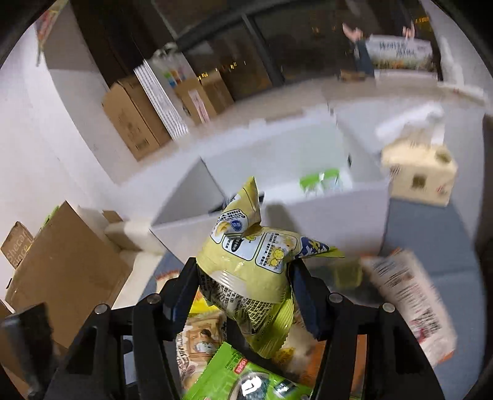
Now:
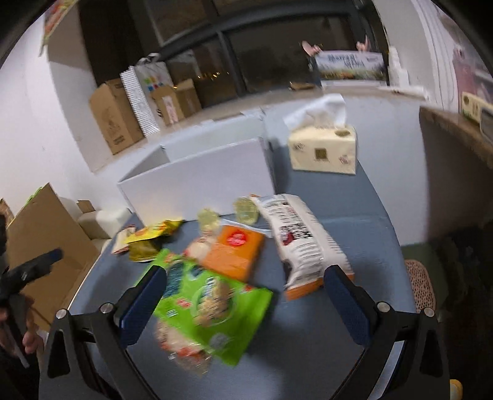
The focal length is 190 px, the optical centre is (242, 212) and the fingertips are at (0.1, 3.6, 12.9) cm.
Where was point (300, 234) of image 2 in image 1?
[430, 326]
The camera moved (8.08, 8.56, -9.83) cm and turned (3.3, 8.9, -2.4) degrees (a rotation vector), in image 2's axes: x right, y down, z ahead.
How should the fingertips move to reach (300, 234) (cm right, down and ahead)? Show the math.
Match in image 1: (430, 326)
Lens distortion: too large to triangulate
Depth ~ 18.9 cm
Right of the camera ~ 6.0 cm
Down from the camera ~ 2.2 cm
Offset = (right, down, depth) - fingertips = (6.0, 2.2, 18.9) - (0.1, 3.6, 12.9) = (5.9, -1.4, 6.0) cm
Between the fingers? no
